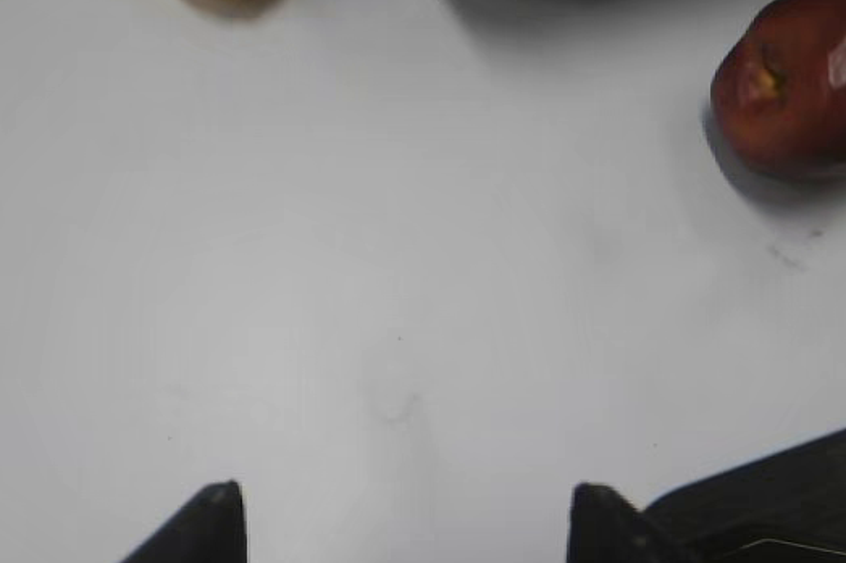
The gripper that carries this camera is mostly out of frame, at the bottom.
Query: I need to point straight at the red apple seen at x=814, y=76. How much left/right, how much up/down? Answer in a sentence.
Result: In the plane perpendicular to the gripper's axis, the tool must move to align with the red apple seen at x=814, y=76 by 14.5 centimeters to the right and 5.4 centimeters up.
Query: What is the projected distance from the fingertips to the red apple seen at x=814, y=76 along the approach direction? Answer in a sentence.
Result: To be level with the red apple seen at x=814, y=76, the gripper must still advance 19.2 centimeters.
